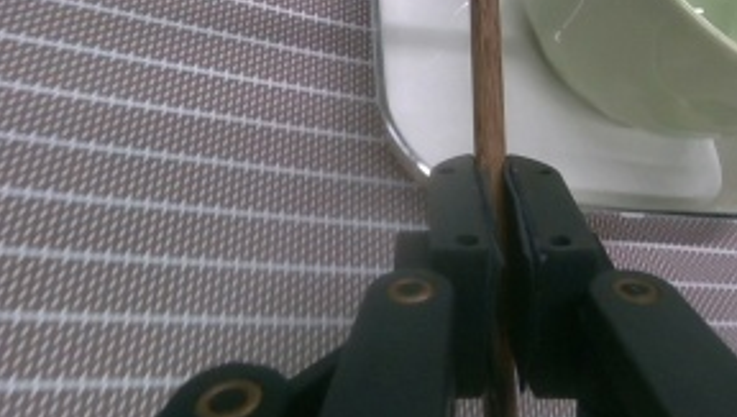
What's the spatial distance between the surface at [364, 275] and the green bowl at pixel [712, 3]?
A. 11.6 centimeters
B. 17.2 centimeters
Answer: B.
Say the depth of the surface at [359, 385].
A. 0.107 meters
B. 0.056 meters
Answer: B.
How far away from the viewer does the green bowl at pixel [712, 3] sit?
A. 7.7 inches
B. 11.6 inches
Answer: A.
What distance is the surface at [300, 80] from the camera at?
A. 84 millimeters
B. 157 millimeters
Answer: B.
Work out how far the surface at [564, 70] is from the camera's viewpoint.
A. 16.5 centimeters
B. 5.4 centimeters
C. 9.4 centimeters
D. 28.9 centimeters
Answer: A.
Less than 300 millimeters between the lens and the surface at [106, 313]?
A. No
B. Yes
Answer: B.
